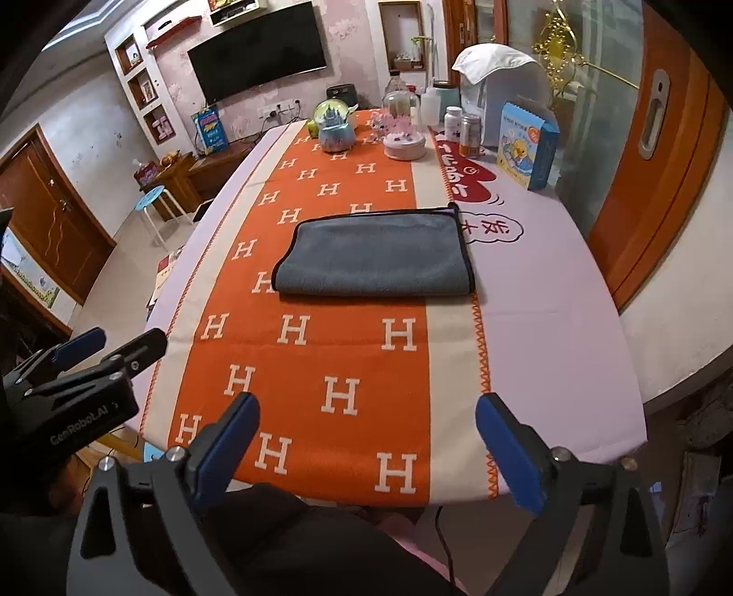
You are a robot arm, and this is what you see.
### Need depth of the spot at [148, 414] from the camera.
0.343 metres.

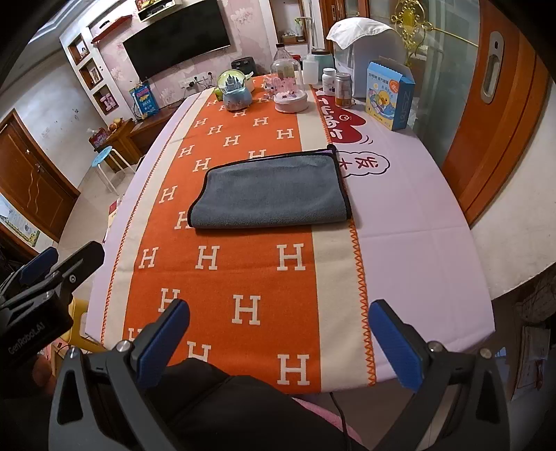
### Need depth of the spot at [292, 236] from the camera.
0.360 metres.

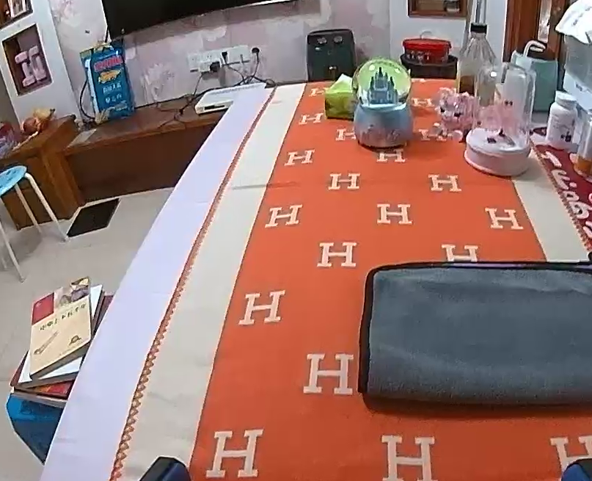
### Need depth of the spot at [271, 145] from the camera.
0.829 metres.

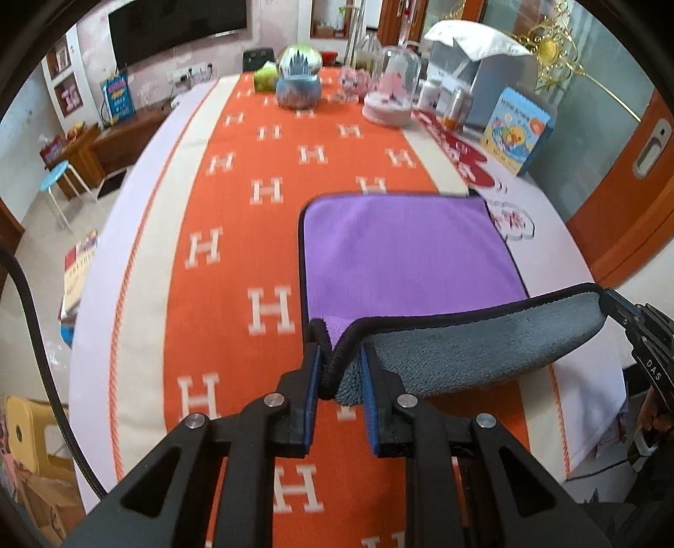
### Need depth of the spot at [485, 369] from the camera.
0.138 metres.

